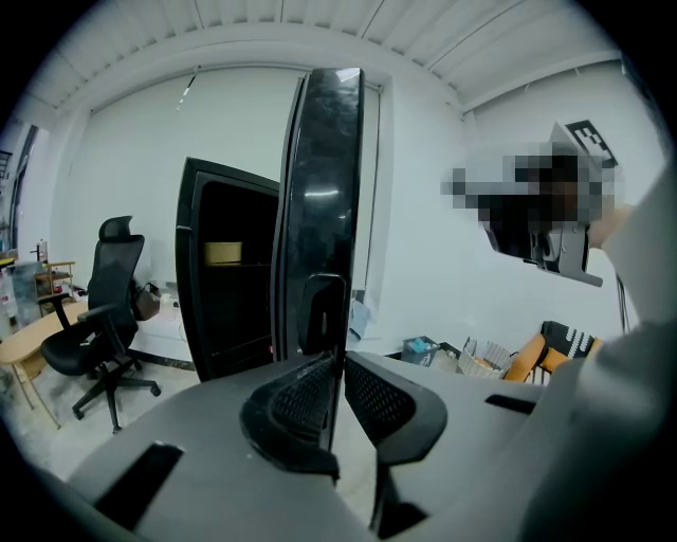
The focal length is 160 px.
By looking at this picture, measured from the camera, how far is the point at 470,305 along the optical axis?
4.572 feet

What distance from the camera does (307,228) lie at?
95mm

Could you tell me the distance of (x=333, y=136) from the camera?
84 mm

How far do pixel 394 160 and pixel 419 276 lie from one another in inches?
34.72

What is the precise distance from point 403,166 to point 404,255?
65.6 cm

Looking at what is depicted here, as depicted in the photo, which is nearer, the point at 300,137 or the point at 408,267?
the point at 300,137

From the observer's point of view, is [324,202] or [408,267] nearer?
[324,202]

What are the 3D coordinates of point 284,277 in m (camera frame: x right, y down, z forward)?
(-0.034, 0.004, 0.098)

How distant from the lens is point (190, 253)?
18.7 centimetres

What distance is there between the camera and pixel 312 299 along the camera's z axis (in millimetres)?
98

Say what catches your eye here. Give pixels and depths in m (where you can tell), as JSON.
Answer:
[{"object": "black fridge door", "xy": [323, 212], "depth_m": 0.094}, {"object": "fridge cabinet", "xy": [227, 286]}]

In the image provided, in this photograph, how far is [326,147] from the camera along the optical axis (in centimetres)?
8.6

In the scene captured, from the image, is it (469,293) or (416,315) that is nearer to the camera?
(416,315)

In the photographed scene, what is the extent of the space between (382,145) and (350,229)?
1.434 meters

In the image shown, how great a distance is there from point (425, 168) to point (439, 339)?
5.067 feet

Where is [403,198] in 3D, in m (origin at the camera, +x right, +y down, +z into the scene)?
(0.466, -0.517, 1.025)

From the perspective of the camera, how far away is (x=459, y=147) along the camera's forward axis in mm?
1107

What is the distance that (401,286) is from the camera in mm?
1123
